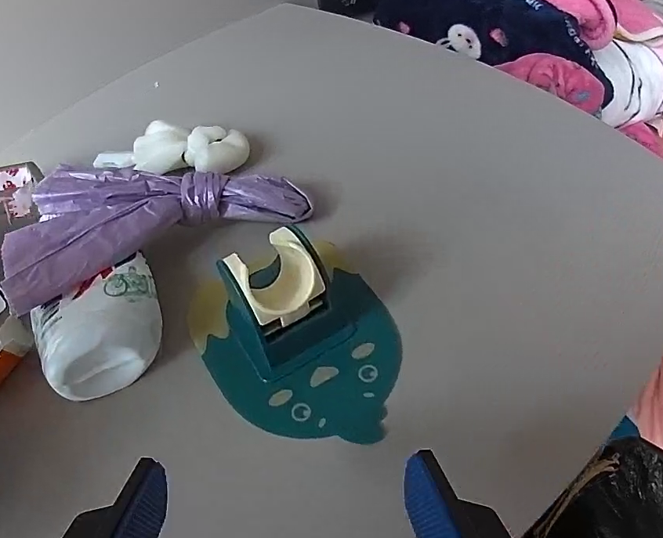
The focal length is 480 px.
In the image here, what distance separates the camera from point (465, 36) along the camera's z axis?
46.5 cm

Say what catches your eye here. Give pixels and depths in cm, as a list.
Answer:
- teal mat [327, 400]: 18.6 cm

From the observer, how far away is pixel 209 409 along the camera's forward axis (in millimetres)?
188

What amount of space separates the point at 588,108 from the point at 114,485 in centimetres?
49.3

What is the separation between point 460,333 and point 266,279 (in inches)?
3.34

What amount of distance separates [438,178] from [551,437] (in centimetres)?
15.4

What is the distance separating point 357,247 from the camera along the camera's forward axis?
0.24m

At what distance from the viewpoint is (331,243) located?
241mm

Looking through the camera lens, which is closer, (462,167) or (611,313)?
(611,313)

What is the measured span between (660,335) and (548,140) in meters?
0.15

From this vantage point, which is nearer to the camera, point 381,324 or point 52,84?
point 381,324

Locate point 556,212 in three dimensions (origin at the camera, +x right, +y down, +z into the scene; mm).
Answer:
(121, -34, 240)

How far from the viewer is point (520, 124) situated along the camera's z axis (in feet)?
0.96

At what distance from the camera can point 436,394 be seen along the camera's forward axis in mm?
183

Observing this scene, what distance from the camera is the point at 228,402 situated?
189 mm

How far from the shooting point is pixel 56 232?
21.1 cm

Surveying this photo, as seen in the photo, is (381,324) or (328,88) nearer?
(381,324)

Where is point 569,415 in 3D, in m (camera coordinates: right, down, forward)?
(0.097, 0.055, 0.170)
